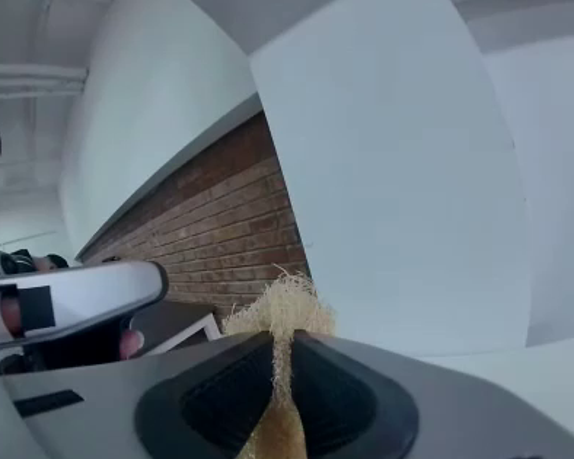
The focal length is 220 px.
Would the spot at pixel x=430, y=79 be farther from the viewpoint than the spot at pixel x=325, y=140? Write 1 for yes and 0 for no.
0
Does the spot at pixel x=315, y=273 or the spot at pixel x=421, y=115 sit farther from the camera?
the spot at pixel x=315, y=273
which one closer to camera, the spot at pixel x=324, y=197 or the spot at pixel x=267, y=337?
the spot at pixel x=267, y=337
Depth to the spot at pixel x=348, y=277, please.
around 0.423 metres
